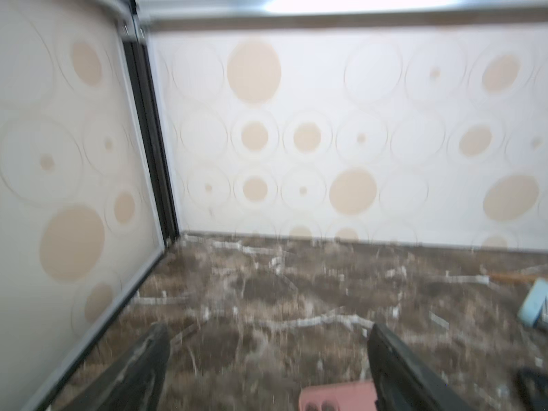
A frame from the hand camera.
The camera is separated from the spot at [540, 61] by 41.3cm.
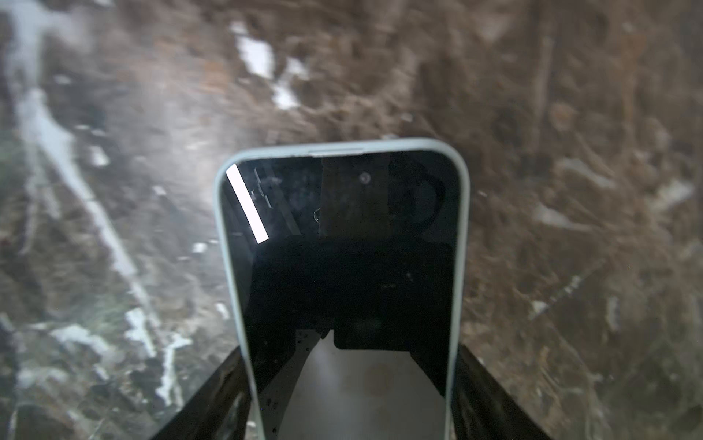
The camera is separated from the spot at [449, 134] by 7.9cm.
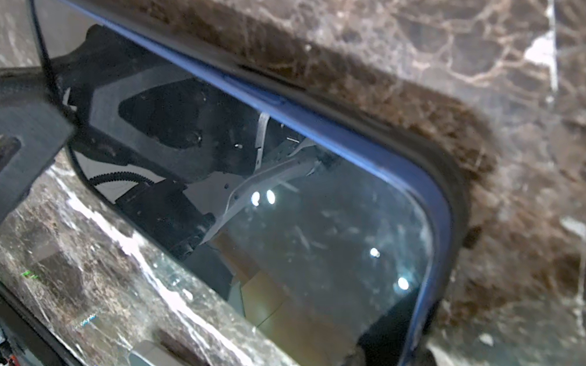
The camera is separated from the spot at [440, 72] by 7.1cm.
